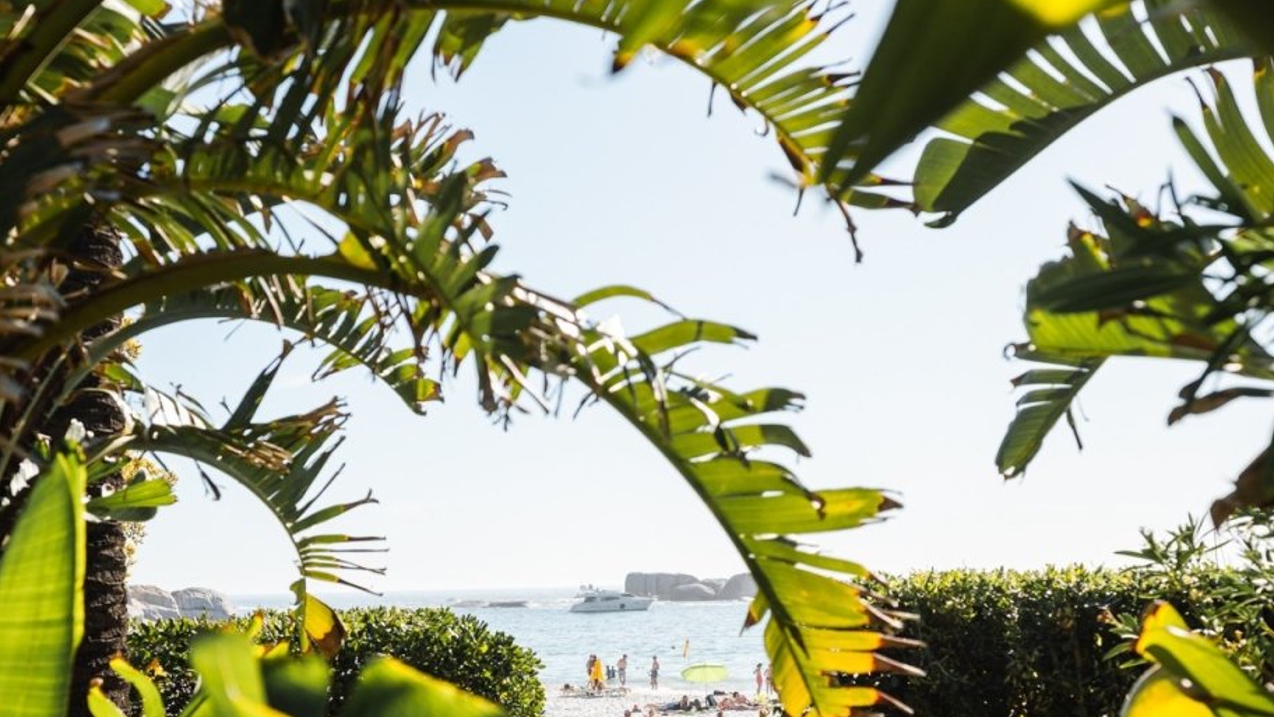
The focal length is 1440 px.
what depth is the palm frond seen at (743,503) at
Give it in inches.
The depth is 142.2 in.
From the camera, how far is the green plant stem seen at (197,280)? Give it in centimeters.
Roughly 333.7 cm from the viewpoint.
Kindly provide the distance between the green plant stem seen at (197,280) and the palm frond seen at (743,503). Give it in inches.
Straight line: 55.0 in.
